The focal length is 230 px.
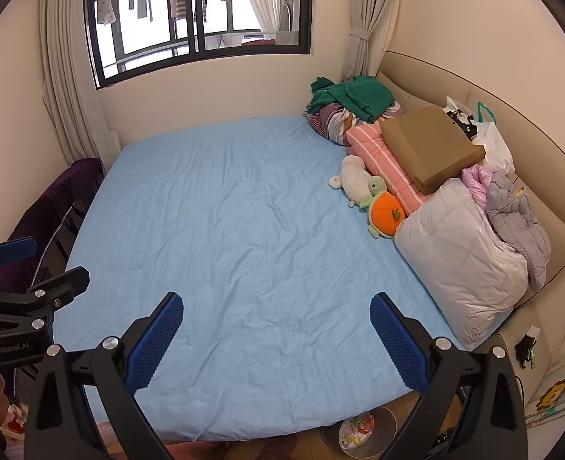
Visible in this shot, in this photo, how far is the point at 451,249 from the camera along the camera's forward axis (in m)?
0.575

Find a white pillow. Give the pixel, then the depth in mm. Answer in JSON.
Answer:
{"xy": [458, 266], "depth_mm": 551}

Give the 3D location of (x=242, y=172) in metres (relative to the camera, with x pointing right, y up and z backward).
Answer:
(-0.195, 0.278, -1.091)

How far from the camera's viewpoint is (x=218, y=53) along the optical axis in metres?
1.230

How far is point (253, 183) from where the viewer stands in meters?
1.034

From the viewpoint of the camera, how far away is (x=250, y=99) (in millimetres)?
1472

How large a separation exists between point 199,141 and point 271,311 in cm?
116.0

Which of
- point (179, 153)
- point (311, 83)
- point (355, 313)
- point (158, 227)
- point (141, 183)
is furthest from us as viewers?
point (311, 83)

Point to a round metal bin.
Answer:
(383, 438)

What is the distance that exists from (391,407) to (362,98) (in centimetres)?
169.1

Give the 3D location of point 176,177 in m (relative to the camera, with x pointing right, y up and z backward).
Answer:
(-0.536, 0.265, -1.070)

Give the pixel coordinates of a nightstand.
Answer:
(541, 349)

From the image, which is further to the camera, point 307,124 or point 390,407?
point 307,124

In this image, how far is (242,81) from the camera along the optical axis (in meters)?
1.370

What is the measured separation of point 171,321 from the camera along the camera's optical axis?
0.097m

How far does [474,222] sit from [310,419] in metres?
0.715

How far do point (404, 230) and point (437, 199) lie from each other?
0.170 m

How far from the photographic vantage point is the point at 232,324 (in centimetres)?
62.0

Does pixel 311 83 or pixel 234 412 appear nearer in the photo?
pixel 234 412

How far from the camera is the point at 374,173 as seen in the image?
96.1cm
